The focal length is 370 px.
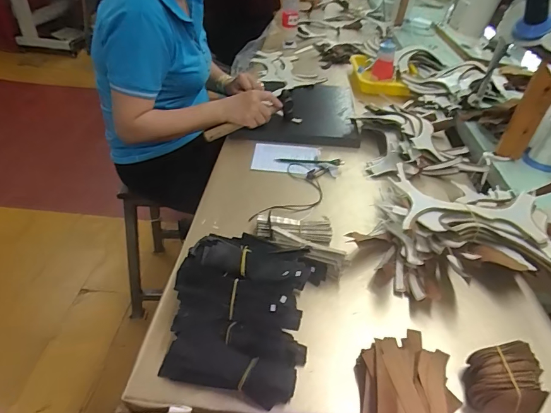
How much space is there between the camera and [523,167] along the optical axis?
73.7 cm

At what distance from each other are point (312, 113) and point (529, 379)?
65.0cm

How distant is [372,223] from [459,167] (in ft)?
0.773

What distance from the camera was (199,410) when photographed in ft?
1.305

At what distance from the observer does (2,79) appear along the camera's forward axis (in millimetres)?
2224

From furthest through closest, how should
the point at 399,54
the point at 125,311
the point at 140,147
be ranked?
the point at 125,311 → the point at 399,54 → the point at 140,147

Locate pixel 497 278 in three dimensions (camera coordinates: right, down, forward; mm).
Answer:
(327, 105, 542)

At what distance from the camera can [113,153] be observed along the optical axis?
90.2cm

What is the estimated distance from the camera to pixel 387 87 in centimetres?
99.8

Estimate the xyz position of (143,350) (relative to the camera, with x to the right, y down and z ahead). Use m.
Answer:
(-0.153, 0.167, 0.434)

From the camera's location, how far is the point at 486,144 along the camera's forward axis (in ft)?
2.724

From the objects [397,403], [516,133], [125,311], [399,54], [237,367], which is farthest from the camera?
[125,311]

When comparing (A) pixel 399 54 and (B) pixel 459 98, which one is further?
(A) pixel 399 54

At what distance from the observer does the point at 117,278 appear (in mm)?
1342

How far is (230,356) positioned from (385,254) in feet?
0.932

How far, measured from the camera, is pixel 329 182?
721mm

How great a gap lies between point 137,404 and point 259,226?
0.944 feet

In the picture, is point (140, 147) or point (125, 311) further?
point (125, 311)

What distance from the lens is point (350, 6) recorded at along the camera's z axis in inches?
68.15

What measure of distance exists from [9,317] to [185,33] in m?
1.148

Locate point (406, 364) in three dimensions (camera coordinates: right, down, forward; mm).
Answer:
(141, 171, 401)

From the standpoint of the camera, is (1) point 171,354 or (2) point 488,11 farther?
(2) point 488,11

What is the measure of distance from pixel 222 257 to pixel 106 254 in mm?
1076
